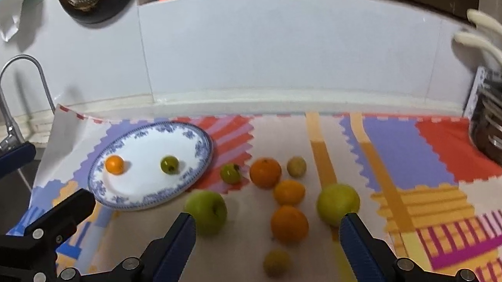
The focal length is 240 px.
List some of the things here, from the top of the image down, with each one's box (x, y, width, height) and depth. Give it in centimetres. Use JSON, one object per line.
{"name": "blue and white plate", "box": [88, 121, 125, 89], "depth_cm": 31.0}
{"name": "orange fruit", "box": [105, 155, 19, 20], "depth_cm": 31.4}
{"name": "small green fruit", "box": [160, 156, 19, 18], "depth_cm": 31.6}
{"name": "orange fruit", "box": [250, 158, 32, 31], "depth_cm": 29.8}
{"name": "small green fruit", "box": [220, 163, 22, 22], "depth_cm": 30.7}
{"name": "orange fruit", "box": [273, 180, 33, 26], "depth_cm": 27.4}
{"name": "green apple", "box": [317, 183, 43, 44], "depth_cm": 23.8}
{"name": "green apple", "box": [184, 190, 43, 46], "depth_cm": 23.2}
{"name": "orange fruit", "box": [271, 205, 38, 39], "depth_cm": 22.7}
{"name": "small green fruit", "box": [263, 249, 29, 29], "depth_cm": 20.3}

